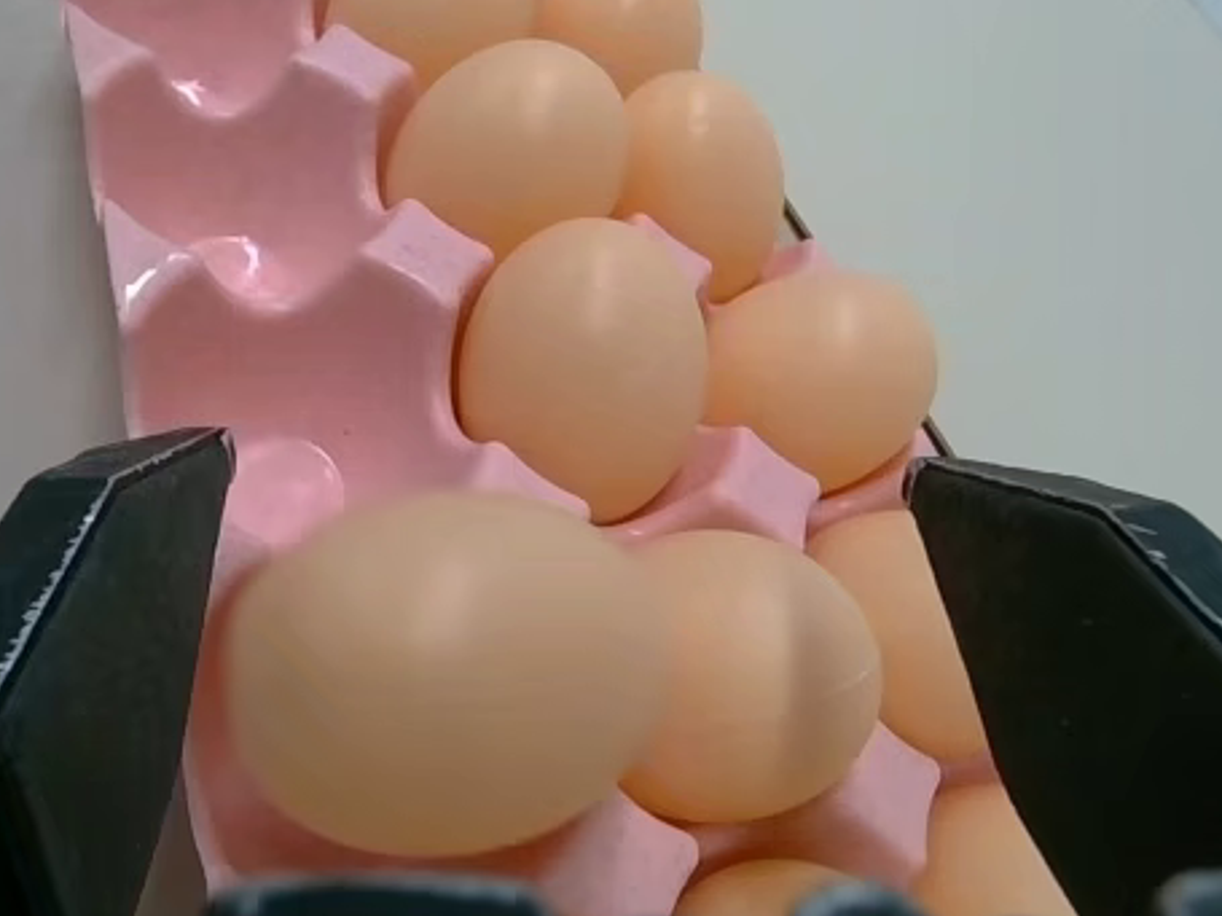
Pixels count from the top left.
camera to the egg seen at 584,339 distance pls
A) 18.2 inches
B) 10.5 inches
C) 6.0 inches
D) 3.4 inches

C) 6.0 inches

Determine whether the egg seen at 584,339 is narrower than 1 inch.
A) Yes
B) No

B) No

